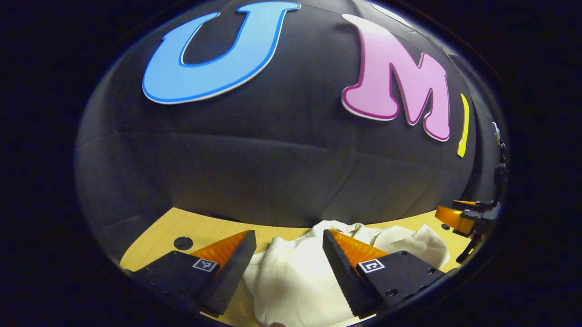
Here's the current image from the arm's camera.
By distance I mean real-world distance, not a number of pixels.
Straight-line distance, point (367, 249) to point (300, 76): 24.4 cm.
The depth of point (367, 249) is 8.5 cm.
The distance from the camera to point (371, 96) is 18.0 cm.
